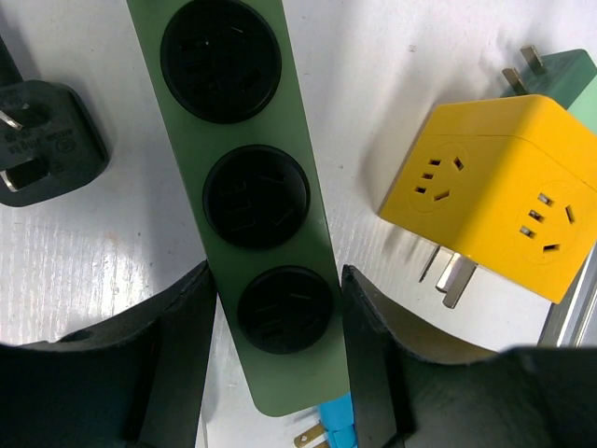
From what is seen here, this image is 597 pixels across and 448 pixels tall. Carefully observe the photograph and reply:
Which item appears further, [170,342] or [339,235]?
[339,235]

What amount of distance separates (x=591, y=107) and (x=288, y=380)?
7.09 inches

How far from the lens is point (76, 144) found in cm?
11.7

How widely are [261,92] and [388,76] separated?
0.07 meters

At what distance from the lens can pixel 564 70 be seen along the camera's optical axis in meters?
0.16

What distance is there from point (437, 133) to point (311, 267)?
0.265 ft

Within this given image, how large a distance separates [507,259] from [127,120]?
147mm

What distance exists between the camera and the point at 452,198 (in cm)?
13.3

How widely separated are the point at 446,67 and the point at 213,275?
0.456 ft

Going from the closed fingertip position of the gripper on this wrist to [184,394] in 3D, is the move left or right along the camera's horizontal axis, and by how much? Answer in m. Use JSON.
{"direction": "left", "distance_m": 0.025}

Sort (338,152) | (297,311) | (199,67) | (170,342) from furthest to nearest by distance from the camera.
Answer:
(338,152)
(297,311)
(199,67)
(170,342)

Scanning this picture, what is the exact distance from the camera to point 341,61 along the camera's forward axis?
15.3 cm

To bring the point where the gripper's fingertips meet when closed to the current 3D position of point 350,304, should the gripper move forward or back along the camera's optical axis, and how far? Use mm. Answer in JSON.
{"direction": "back", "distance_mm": 25}

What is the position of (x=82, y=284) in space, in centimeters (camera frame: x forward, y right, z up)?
(14.5, -8.6, -2.3)

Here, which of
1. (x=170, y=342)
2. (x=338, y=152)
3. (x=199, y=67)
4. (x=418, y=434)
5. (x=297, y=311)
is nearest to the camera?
(x=418, y=434)

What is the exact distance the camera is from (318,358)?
14.8 centimetres

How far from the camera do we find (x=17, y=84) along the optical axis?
0.355ft

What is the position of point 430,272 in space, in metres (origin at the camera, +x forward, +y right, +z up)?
(0.191, 0.070, -0.024)

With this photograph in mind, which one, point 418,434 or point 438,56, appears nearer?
point 418,434

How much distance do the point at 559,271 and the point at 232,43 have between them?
0.14 m

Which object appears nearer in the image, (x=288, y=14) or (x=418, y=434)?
(x=418, y=434)

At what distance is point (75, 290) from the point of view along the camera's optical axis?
0.14m

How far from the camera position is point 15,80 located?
11.0 cm

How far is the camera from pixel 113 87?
13.2 cm

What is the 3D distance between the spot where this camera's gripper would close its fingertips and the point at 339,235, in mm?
36

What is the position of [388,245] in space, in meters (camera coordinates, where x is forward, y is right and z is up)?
(0.181, 0.045, -0.010)

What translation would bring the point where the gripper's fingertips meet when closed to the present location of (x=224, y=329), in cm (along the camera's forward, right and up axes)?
(1.7, -2.7, -2.9)
